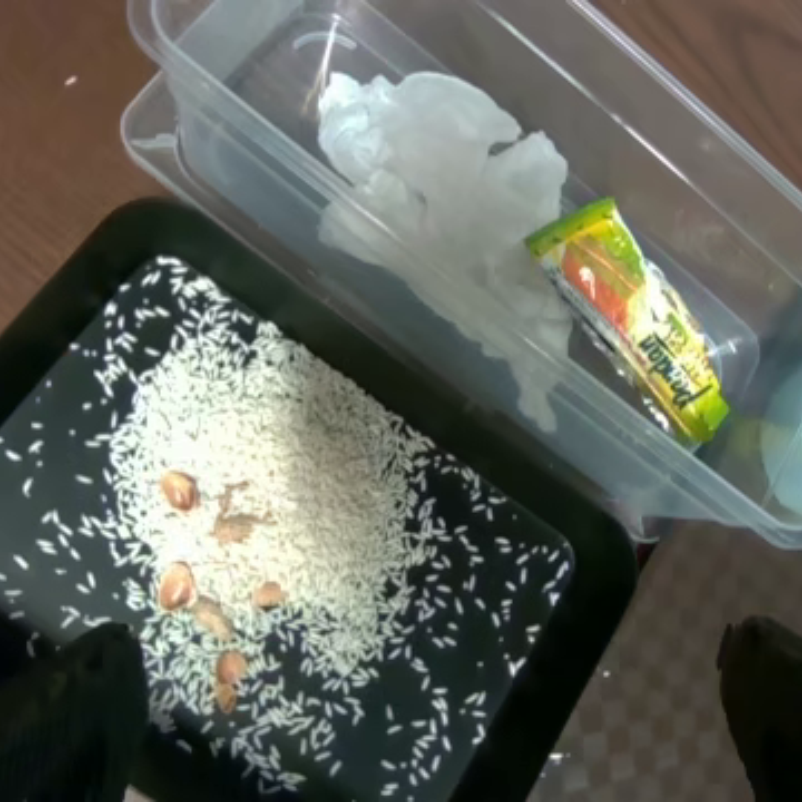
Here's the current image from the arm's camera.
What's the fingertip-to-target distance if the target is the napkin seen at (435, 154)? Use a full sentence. From the fingertips, the distance to the napkin comes to 28.3 cm.
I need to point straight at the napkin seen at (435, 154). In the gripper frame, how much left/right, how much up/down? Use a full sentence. The sideways and vertical offset from the gripper's axis to the napkin seen at (435, 154) is 0.3 cm to the right and 2.8 cm up.
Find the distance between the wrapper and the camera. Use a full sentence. Measured from the camera, the wrapper is 36.5 cm away.
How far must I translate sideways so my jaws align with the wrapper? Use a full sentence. Seen from the wrist camera, the wrapper is offset from the fingertips by 11.0 cm to the right.
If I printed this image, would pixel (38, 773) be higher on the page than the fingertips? No.
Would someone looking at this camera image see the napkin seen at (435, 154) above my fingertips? Yes.
